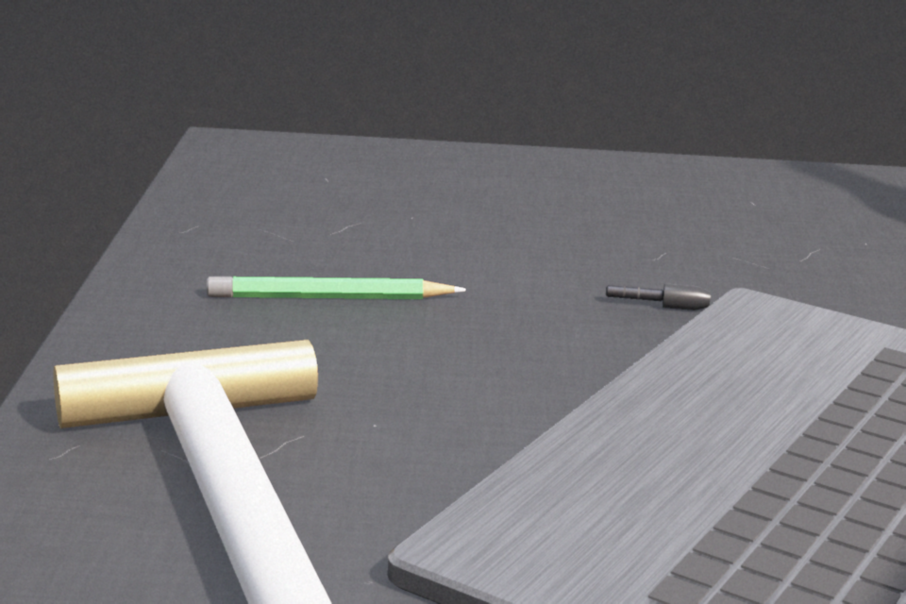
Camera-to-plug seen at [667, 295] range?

roughly 0.81 m

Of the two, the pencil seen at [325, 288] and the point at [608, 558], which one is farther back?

the pencil seen at [325, 288]

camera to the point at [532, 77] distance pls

roughly 3.87 m

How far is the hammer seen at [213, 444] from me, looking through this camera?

roughly 0.61 m

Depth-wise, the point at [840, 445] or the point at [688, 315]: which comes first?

the point at [840, 445]

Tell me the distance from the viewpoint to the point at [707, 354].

roughly 0.74 m

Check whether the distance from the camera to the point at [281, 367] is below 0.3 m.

no

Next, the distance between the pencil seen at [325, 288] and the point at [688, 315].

roughly 0.19 m

